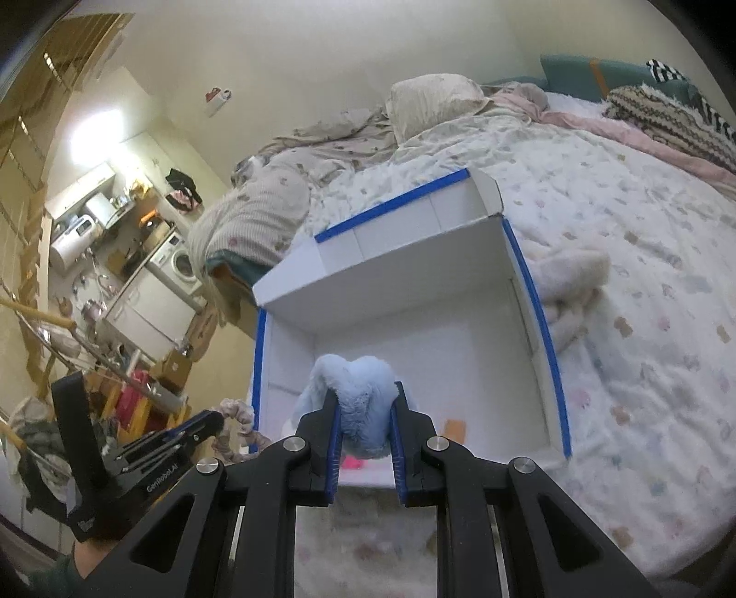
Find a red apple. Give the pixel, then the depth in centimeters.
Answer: No red apple in view, so I can't say.
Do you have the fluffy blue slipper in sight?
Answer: Yes
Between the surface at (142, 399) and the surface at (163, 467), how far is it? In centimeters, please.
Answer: Around 178.2 cm
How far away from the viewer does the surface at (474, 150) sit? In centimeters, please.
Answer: Around 70.1 cm
